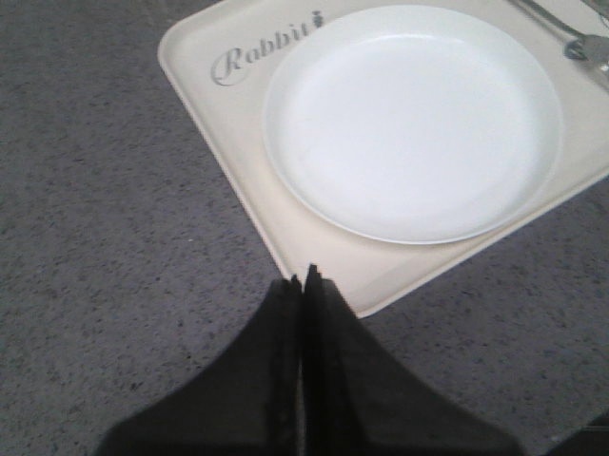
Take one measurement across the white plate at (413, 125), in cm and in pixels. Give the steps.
Physical size ≈ 18.6 cm
Opposite edges: (264, 124), (561, 124)
Size in the image = 561 - 264 = 297 px
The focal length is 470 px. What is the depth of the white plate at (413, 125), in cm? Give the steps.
Depth = focal length × physical size / size in the image = 470 × 18.6 / 297 = 29.4 cm
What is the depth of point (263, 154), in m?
0.319
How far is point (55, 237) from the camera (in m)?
0.308
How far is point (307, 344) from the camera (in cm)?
10.4
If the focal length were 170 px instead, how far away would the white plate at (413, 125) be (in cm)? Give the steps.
Depth = focal length × physical size / size in the image = 170 × 18.6 / 297 = 10.6 cm
